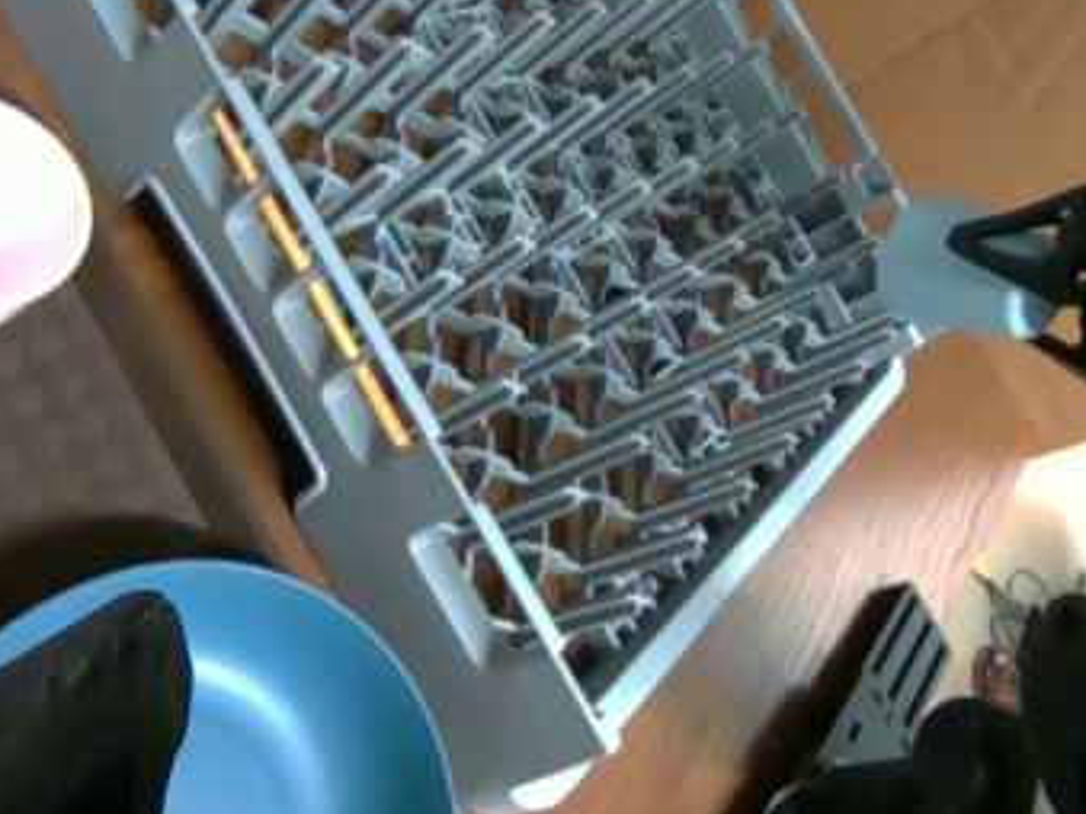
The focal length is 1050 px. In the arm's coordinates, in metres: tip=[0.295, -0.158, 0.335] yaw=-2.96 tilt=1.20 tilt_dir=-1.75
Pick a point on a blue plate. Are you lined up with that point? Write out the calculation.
Blue plate: at (309, 773)
Spot straight below the gripper: left of the image
Gap right in the image ≈ 0.144 m
Gap up in the image ≈ 0.042 m
Image right, in the arm's axes = (cos(yaw), sin(yaw)) = (cos(-2.96), sin(-2.96)) = (-0.984, -0.181)
Image up, in the arm's axes = (-sin(yaw), cos(yaw)) = (0.181, -0.984)
Move = gap right * image right + gap up * image up = 0.144 * (-0.984, -0.181) + 0.042 * (0.181, -0.984) = (-0.134, -0.067) m
New position = tip + move = (0.295, -0.158) + (-0.134, -0.067) = (0.161, -0.225) m
Length of the move = sqrt((-0.134)^2 + (-0.067)^2) = 0.150 m
Lined up (within 0.02 m)? 0.150 >= 0.02, so no
